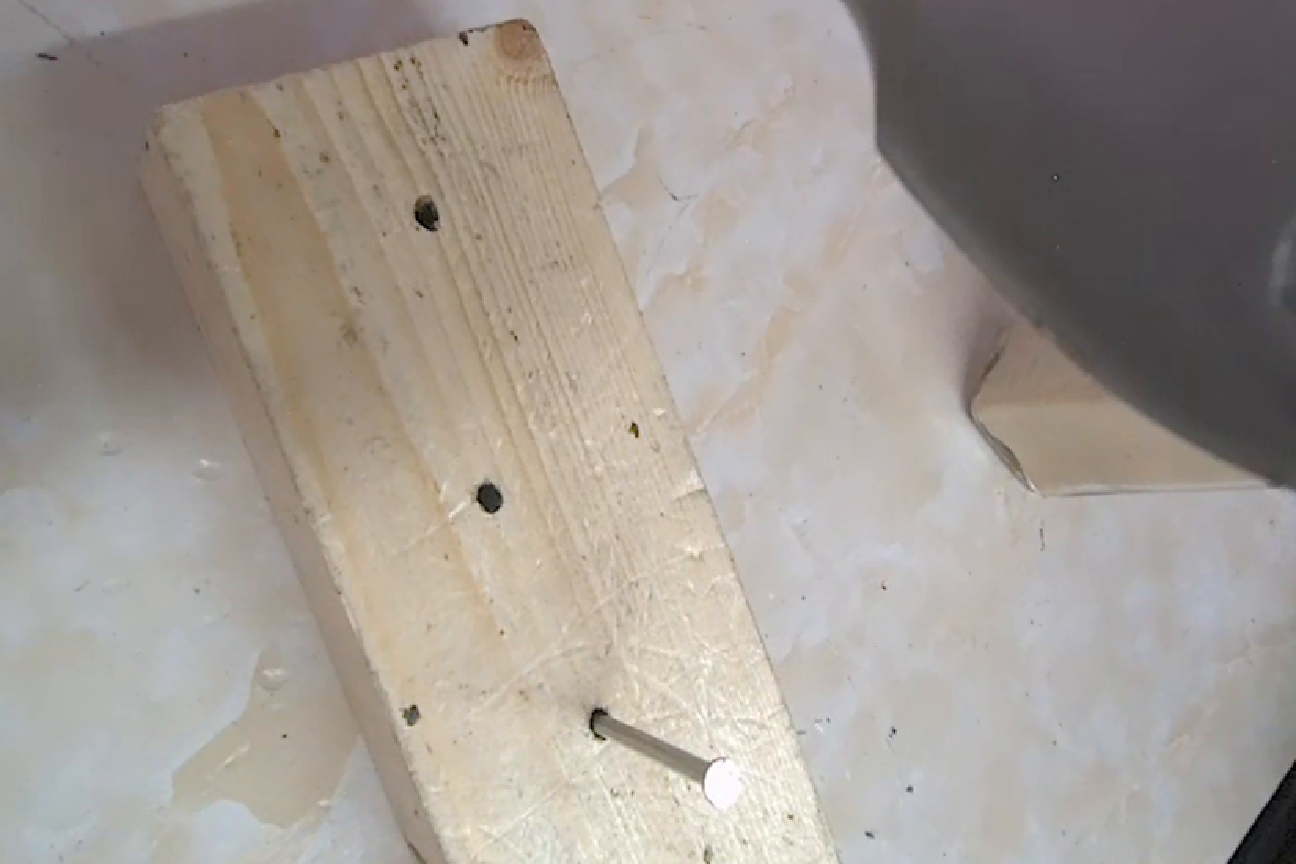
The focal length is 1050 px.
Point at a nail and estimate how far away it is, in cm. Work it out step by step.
Location: (657, 756)
Opposite edges: (594, 708), (741, 794)
Size in pixels = √((741 - 594)² + (794 - 708)²) = 170 px
True size ≈ 3.4 cm
Depth = focal length · true size / size in pixels = 1050 · 3.4 / 170 = 21.0 cm
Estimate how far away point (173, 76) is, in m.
0.221
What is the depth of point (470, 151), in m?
0.210
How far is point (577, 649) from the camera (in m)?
0.209
